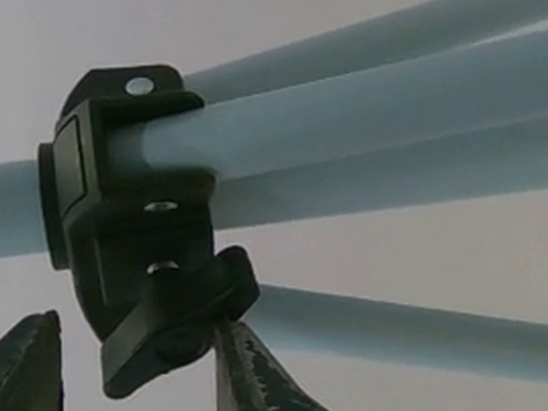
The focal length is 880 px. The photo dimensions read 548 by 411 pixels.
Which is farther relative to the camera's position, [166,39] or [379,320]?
[166,39]

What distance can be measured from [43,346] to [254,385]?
4.0 cm

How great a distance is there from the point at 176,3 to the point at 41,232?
48.5 centimetres

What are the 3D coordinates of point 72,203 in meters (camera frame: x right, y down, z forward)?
(-0.035, 0.000, 0.151)

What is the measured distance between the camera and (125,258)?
0.147 m

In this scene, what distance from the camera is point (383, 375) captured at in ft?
1.696

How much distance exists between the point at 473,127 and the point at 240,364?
0.186 feet

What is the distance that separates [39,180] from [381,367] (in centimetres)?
38.7

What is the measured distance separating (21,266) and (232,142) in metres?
0.409

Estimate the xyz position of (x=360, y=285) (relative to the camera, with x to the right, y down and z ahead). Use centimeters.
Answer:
(5.1, 4.8, 54.1)

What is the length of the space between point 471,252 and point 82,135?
433mm

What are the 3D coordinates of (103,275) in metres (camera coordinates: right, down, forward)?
(-0.029, 0.012, 0.147)

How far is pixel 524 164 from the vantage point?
0.516 ft

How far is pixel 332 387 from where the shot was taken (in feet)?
1.680

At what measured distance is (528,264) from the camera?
55.4cm

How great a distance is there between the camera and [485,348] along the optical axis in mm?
200

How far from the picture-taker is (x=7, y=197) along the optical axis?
0.532 ft

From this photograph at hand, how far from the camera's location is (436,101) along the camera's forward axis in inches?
5.66

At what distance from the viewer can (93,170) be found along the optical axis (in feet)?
0.484
